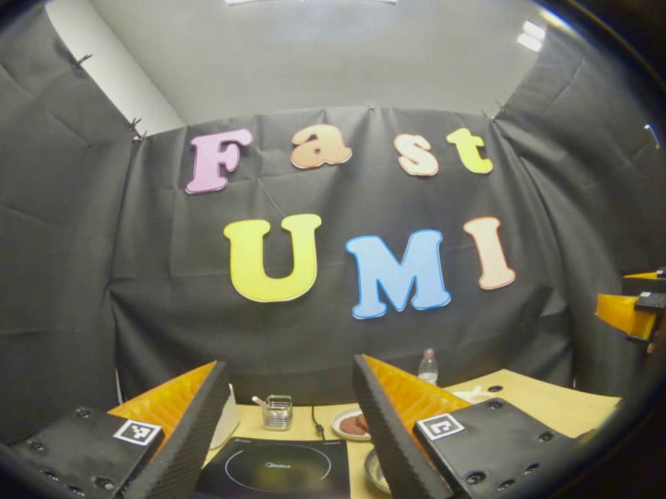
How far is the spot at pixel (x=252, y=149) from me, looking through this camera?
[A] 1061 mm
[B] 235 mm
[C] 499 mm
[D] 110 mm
[A] 1061 mm
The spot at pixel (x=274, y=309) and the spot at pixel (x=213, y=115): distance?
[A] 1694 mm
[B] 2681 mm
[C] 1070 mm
[B] 2681 mm
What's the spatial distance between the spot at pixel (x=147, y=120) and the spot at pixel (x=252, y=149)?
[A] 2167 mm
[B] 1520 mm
[B] 1520 mm
